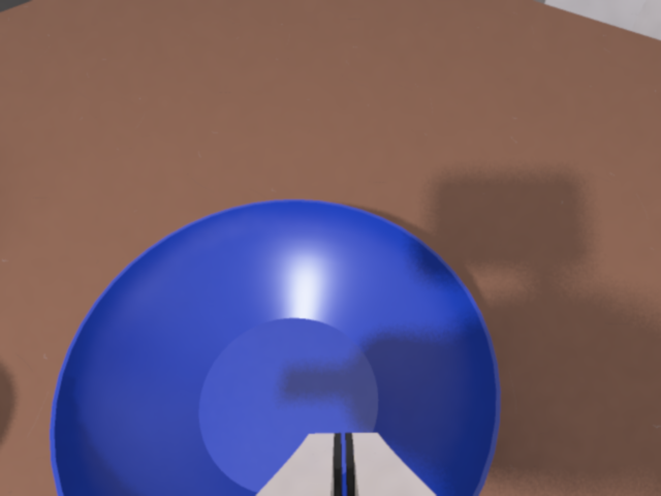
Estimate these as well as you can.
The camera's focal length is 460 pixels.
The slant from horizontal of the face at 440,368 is 45 deg.
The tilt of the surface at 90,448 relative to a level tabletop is 53 deg.
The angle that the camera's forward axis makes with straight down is 38 deg.
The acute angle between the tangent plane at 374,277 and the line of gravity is 46 deg.
